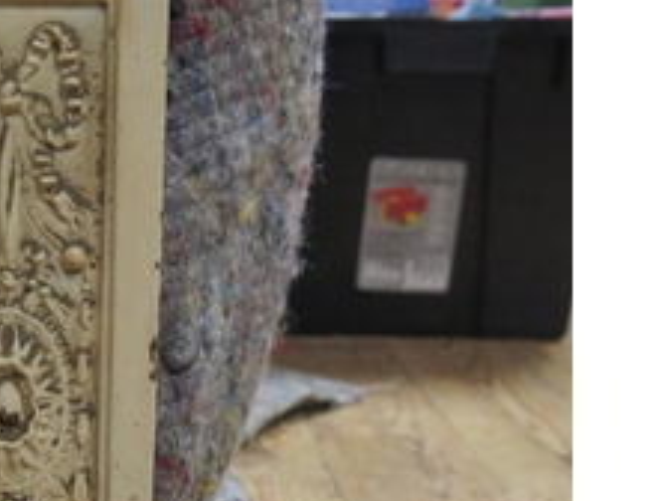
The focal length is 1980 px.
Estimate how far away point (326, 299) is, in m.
2.188
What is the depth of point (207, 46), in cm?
95.2
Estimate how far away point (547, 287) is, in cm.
215.8
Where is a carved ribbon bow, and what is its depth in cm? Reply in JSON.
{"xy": [10, 123], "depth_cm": 88.3}
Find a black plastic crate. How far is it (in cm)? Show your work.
Location: (442, 180)
Edges: (413, 332), (472, 22)
Apparent size = √((472 - 413)² + (332 - 22)²) = 316 px
Actual size ≈ 33.7 cm
Distance = focal length × actual size / apparent size = 1980 × 33.7 / 316 = 211.2 cm
